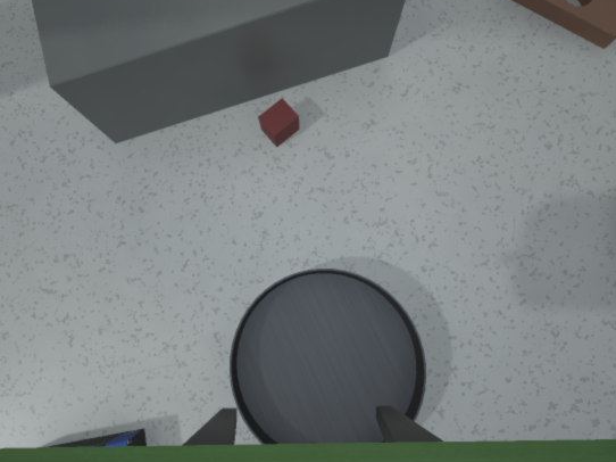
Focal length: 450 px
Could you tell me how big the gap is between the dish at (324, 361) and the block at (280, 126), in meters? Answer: 0.089
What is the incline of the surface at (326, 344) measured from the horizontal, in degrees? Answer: 0
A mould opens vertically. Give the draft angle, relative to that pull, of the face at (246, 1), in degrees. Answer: 90
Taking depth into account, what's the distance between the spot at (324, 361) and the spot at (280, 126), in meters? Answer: 0.151
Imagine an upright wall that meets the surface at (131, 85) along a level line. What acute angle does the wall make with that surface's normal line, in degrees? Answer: 90
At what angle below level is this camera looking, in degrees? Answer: 80
